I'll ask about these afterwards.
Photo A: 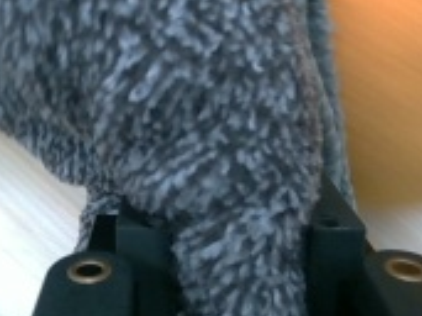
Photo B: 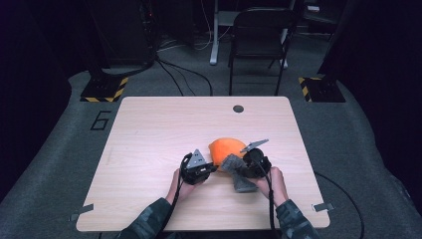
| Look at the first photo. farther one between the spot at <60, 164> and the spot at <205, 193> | spot at <60, 164> |
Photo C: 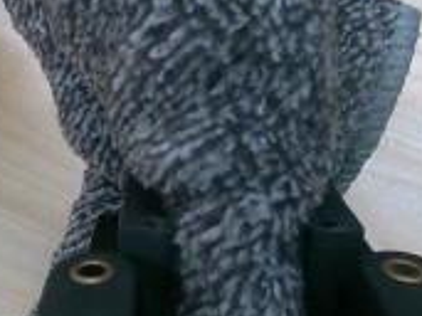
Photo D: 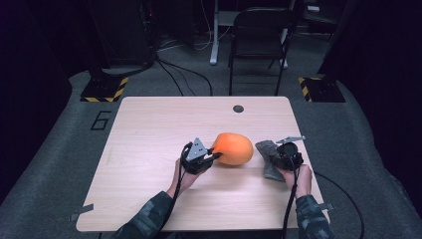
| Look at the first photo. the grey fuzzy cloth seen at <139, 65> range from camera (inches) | 3 |
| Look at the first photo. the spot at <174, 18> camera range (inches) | 3 |
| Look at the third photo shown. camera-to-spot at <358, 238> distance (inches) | 3 |
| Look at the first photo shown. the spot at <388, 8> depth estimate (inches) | 8 |
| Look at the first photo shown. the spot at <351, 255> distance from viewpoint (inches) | 3 |
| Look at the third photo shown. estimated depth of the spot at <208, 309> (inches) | 3 |
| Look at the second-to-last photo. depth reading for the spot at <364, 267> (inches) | 3 |
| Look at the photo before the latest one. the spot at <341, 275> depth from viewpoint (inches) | 3 |
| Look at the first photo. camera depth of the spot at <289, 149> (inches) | 3 |
